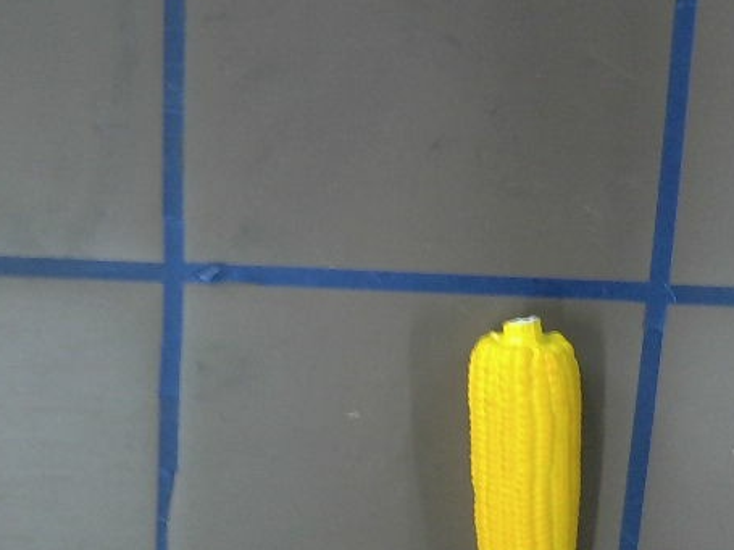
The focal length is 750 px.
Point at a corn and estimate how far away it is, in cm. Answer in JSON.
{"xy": [523, 370], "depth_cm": 32.7}
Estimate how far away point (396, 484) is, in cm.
37.7
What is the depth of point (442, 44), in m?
0.34
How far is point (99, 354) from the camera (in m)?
0.37
